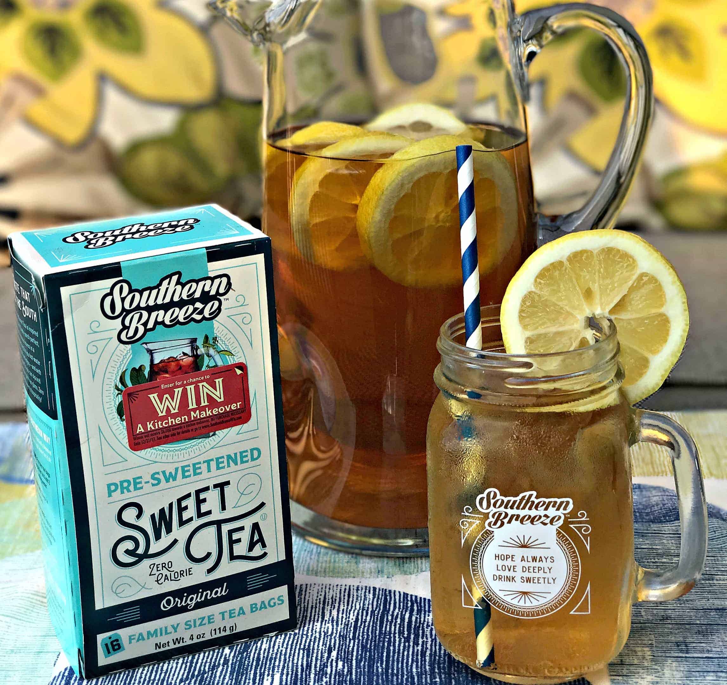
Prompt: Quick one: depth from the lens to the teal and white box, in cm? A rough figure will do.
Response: The teal and white box sits about 52cm away.

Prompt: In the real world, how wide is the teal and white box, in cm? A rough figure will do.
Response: Somewhere near 9cm.

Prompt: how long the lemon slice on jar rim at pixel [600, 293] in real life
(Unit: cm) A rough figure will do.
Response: I'd guess 7cm.

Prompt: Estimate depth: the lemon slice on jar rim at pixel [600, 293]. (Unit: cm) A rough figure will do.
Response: About 53cm.

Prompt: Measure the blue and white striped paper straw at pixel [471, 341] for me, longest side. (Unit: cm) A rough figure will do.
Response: Roughly 19cm.

